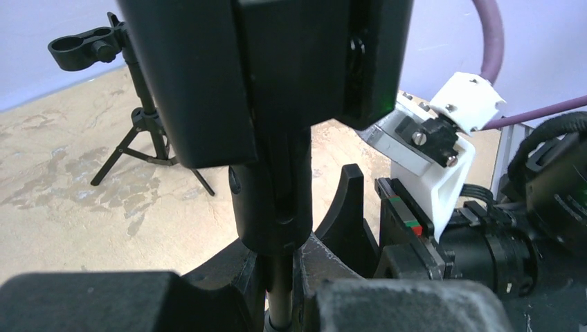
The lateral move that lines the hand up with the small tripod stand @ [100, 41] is 17.0 centimeters to the left.
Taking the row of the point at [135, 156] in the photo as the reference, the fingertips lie below it.
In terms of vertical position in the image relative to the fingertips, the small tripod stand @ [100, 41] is further up.
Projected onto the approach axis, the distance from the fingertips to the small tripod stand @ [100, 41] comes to 18.2 centimeters.
